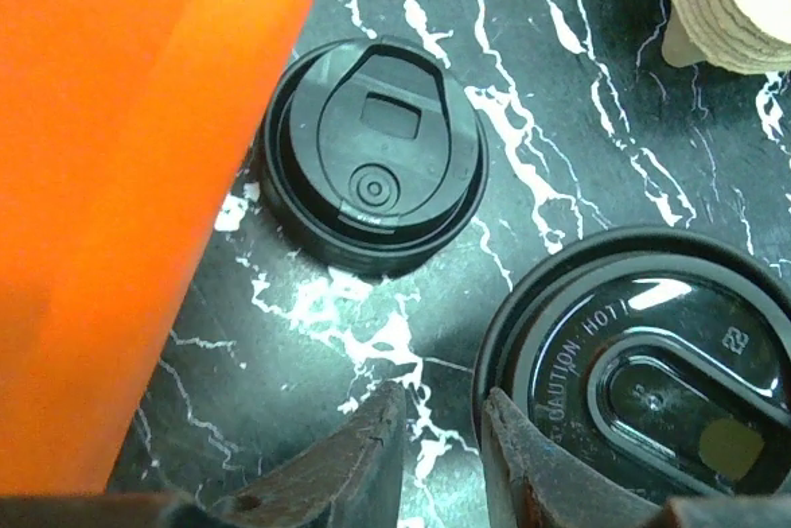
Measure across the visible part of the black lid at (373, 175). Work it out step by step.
Physical size ≈ 8.6 cm
Edge pixels: (373, 41), (373, 274)
Size in the image = 274 - 41 = 233 px
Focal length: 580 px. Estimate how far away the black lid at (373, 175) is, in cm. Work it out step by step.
Depth = focal length × physical size / size in the image = 580 × 8.6 / 233 = 21.4 cm
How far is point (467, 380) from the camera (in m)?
0.255
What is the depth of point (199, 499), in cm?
22.1
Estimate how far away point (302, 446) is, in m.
0.233
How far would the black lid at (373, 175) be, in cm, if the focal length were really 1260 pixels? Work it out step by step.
Depth = focal length × physical size / size in the image = 1260 × 8.6 / 233 = 46.5 cm
